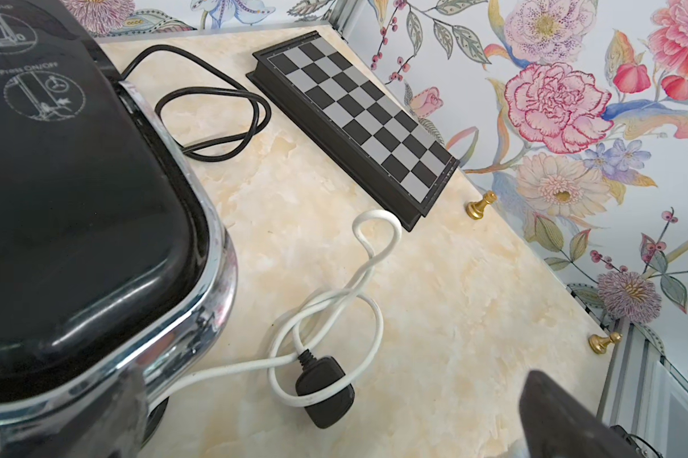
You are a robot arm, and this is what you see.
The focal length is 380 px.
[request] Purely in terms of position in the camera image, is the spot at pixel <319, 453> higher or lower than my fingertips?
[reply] In the camera image, the spot at pixel <319, 453> appears lower than the fingertips.
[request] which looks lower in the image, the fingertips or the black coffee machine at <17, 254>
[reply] In the image, the fingertips appear lower than the black coffee machine at <17, 254>.
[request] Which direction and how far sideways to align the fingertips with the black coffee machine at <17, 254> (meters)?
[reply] The side-to-side move that centers the gripper on the black coffee machine at <17, 254> is 0.086 meters to the left.
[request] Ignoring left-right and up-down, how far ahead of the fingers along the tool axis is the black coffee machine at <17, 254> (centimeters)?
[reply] Measured along the approach axis, the fingertips are short of the black coffee machine at <17, 254> by 2.1 centimeters.
